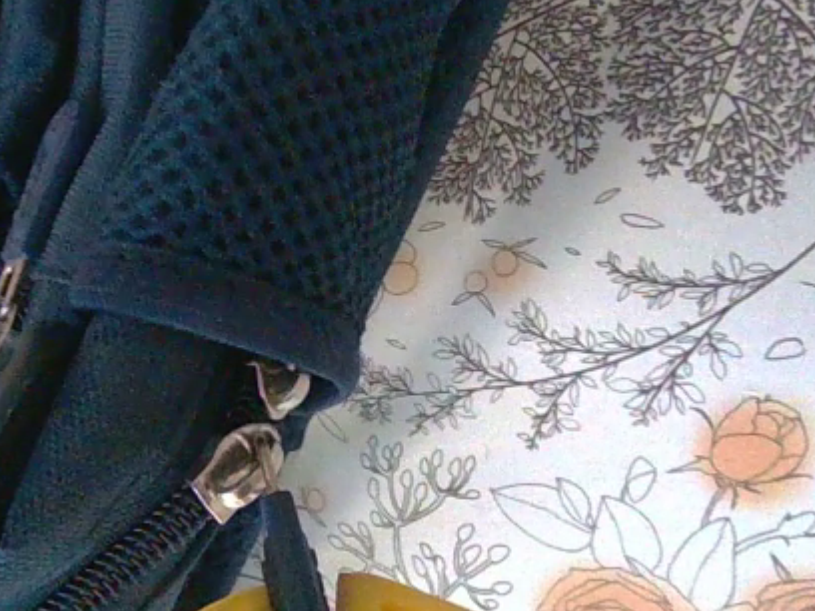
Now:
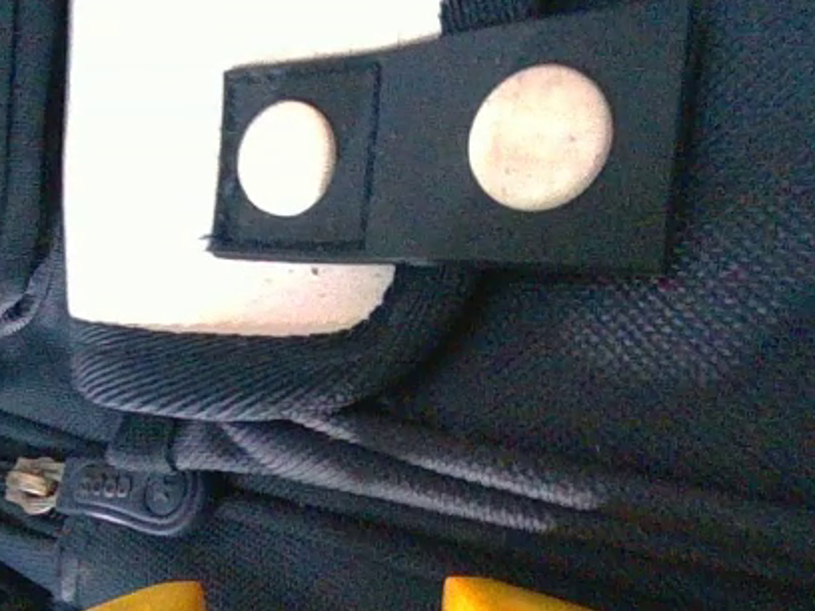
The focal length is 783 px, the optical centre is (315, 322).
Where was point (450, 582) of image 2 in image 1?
on the gripper
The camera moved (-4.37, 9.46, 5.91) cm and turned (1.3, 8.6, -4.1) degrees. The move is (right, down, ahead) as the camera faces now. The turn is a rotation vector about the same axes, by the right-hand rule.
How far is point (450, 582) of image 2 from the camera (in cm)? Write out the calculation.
Same point in image 1: it moves with the camera, so can't triangulate
Estimated depth ≈ 8.8 cm
